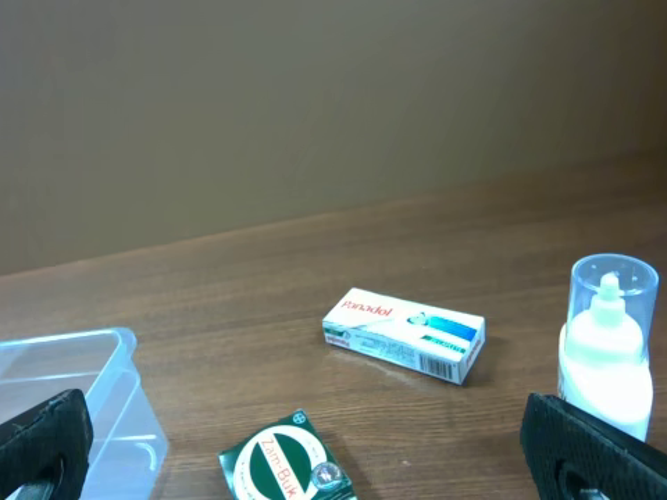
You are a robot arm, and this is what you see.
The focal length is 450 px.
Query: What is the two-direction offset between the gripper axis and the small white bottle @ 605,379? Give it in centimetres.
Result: right by 11.6 centimetres, down by 5.3 centimetres
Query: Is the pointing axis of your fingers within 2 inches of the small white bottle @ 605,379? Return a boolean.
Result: false
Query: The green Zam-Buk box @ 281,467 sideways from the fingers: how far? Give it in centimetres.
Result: left by 2.2 centimetres
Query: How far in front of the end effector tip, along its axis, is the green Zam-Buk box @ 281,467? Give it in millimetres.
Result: approx. 112 millimetres
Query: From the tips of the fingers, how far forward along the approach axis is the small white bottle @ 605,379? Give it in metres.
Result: approx. 0.072 metres
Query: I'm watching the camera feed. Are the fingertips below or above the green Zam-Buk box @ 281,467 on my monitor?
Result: above
